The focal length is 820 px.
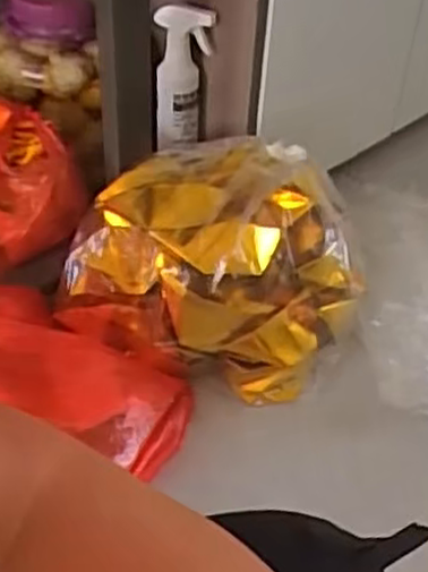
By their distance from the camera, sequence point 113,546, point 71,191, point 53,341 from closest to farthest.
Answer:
point 113,546 < point 53,341 < point 71,191

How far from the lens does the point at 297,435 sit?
100.1 cm

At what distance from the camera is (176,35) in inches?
45.26

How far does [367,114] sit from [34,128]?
1.959ft

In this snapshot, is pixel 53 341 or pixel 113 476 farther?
pixel 53 341

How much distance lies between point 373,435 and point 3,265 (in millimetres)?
496

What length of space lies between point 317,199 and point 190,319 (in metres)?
0.22

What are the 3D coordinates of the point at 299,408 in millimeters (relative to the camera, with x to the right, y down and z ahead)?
(108, 156, 1027)

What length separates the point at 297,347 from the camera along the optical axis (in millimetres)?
1023

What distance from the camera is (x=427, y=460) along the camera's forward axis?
95.9 cm

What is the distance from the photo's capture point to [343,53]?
137.4 centimetres

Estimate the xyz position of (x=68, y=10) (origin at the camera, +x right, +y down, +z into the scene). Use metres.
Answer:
(-0.179, -0.335, 1.049)

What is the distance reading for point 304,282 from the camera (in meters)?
1.01

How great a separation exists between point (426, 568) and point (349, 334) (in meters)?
0.32

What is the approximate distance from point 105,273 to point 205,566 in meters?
0.74

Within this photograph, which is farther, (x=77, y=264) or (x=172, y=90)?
(x=172, y=90)

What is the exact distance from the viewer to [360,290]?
3.504ft

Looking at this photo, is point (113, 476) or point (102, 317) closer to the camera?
point (113, 476)

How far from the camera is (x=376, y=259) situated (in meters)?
1.11

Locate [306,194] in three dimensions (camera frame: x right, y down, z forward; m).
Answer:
(0.114, -0.110, 1.023)

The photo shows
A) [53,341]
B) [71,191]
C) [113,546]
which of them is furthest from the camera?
[71,191]

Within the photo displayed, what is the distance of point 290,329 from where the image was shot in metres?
1.02

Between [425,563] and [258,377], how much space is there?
294mm
